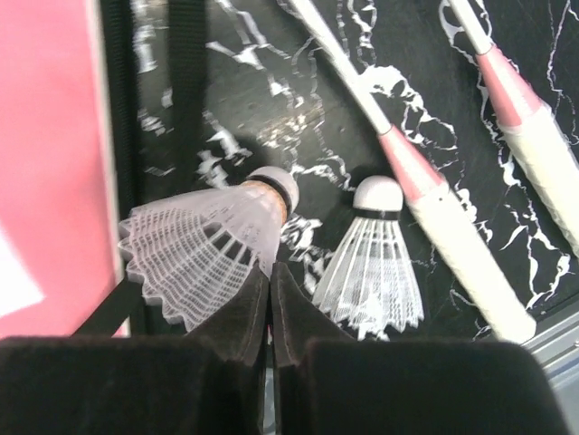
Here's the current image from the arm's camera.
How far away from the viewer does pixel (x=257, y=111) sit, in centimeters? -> That's 19.8 centimeters.
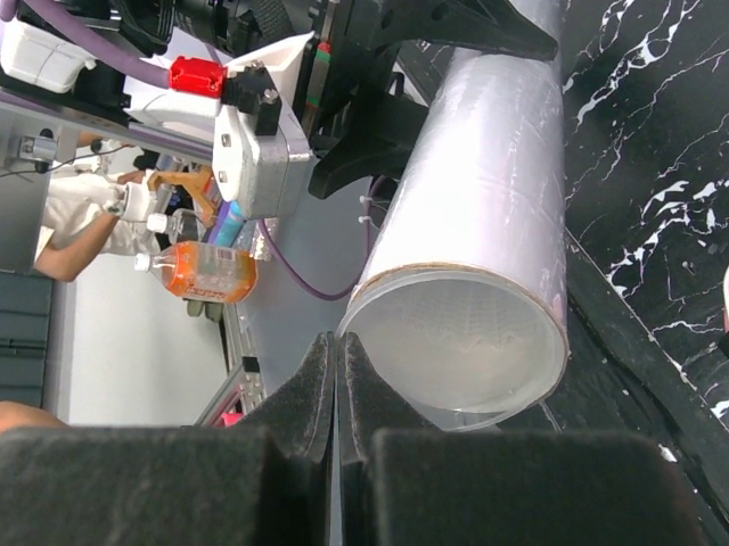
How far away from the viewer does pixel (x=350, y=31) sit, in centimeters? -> That's 20.5 centimeters.
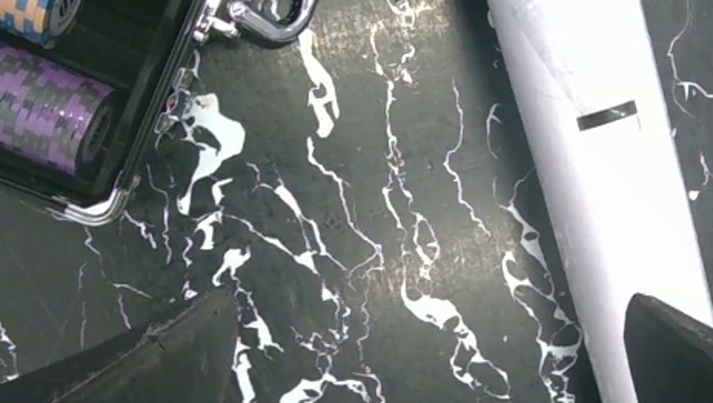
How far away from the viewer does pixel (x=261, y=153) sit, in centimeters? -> That's 32.3 centimeters.
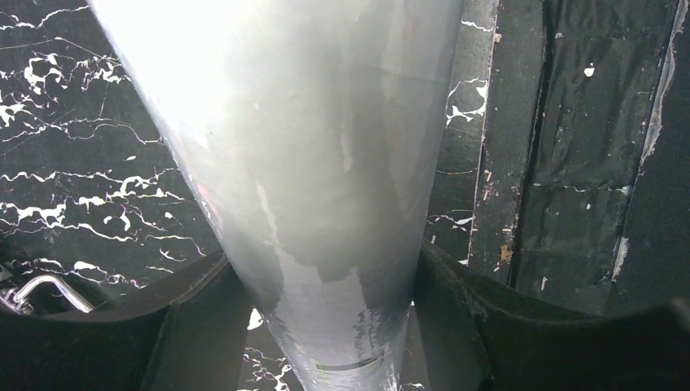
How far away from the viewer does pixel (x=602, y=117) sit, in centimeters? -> That's 23.0 centimeters.
